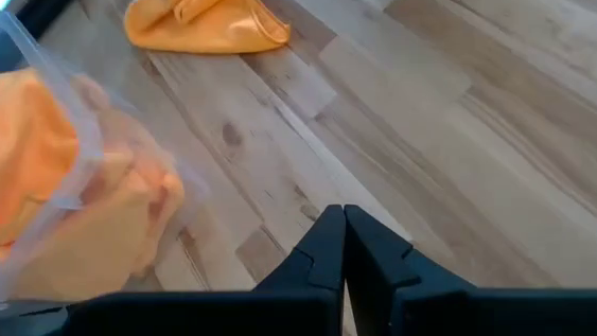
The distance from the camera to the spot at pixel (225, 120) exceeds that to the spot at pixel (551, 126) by 0.13 meters.
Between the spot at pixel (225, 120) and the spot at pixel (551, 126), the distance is 0.30 meters.
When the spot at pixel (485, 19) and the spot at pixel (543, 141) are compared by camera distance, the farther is the spot at pixel (485, 19).
